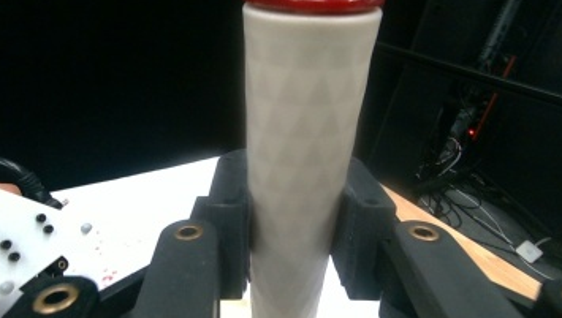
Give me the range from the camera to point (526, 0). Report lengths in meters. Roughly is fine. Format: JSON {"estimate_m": 1.64}
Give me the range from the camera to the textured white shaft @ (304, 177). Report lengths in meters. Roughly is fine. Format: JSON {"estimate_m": 0.08}
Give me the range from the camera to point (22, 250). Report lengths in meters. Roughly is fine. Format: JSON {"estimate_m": 0.15}
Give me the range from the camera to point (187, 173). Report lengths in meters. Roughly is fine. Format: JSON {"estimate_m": 0.47}
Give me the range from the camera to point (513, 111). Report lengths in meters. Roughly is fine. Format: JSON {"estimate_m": 1.63}
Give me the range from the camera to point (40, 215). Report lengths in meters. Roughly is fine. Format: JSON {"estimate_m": 0.16}
